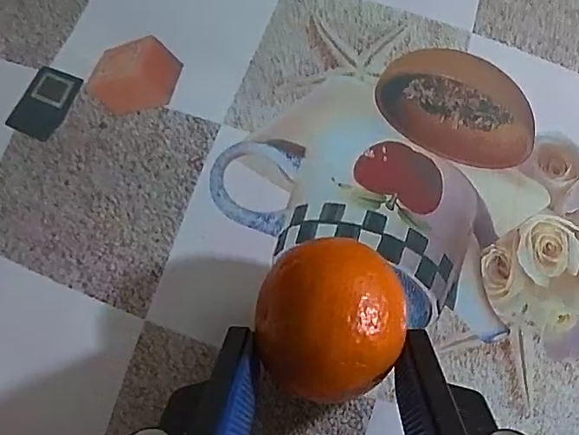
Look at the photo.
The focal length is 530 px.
A grasp on the small orange at pixel (x=333, y=309) requires a jaw opening of about 3 cm.
Relative to the camera, the small orange at pixel (x=333, y=309) sits at a depth of 10 cm.
